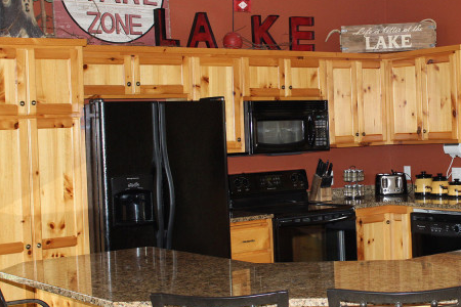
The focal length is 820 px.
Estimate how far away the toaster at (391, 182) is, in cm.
677.7
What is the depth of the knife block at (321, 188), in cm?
652.5
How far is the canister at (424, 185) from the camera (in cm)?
665.6
